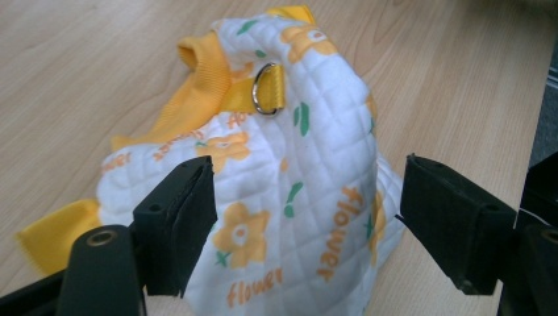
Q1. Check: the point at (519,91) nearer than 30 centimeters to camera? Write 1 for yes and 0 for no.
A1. 1

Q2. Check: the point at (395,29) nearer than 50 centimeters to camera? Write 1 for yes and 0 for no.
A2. 1

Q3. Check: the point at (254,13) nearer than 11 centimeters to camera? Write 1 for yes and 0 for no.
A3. 0

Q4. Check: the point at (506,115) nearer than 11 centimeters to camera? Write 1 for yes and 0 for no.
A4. 0

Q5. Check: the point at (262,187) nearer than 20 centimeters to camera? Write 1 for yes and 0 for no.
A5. 1

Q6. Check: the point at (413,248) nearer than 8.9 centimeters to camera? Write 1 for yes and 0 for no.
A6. 0

